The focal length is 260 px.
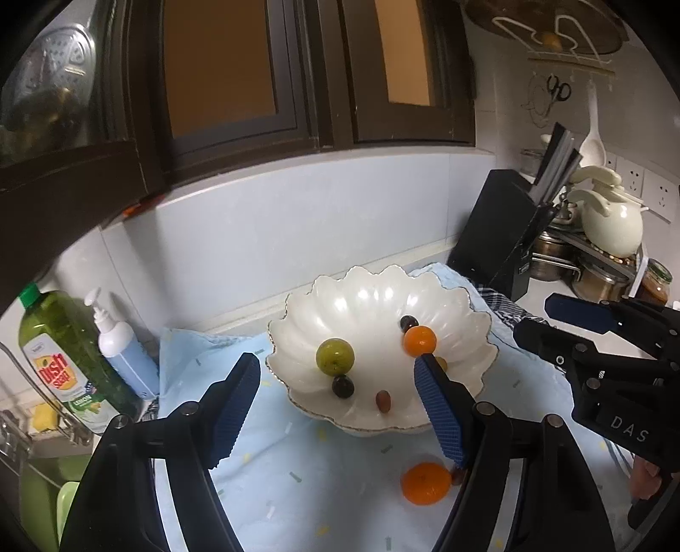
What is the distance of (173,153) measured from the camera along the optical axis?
0.342 metres

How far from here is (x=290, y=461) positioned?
0.766ft

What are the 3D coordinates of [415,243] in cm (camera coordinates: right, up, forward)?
(15.4, 8.8, 49.0)

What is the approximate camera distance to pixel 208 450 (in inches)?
2.40

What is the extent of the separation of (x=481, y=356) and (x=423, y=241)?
0.289m

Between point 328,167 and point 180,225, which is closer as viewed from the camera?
point 180,225

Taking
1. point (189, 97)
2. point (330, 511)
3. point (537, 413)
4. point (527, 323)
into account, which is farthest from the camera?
point (189, 97)

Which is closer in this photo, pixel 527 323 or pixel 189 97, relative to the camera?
pixel 527 323

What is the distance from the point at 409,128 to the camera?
0.431 meters

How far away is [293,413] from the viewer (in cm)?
28.6

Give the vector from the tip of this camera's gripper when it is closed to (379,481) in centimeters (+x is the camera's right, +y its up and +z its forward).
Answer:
(4.3, -16.0, 7.7)

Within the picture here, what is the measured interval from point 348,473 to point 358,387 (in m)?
0.112

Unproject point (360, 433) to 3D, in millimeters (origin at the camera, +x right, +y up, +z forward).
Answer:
(20, -124, 199)

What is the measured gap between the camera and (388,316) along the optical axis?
40.4 cm

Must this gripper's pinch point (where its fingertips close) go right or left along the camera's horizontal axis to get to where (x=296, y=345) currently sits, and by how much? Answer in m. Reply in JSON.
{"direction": "left", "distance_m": 0.055}

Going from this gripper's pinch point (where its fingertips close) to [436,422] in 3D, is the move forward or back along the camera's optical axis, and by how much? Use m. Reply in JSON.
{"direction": "back", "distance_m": 0.044}

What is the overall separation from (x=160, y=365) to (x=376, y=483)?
33.9 centimetres

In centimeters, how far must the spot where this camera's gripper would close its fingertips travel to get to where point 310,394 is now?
17.7

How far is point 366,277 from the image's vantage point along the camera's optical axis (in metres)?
0.422

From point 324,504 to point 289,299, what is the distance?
0.269 metres

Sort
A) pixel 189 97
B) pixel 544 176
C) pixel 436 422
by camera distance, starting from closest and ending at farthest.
pixel 436 422, pixel 544 176, pixel 189 97

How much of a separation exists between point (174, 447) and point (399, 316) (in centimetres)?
37.5

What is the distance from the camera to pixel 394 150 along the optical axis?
401mm

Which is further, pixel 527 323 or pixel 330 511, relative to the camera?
pixel 330 511

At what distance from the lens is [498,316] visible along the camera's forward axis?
1.289 feet

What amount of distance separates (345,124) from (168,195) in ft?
0.992

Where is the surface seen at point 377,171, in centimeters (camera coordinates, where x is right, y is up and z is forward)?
(6.4, 18.4, 37.9)
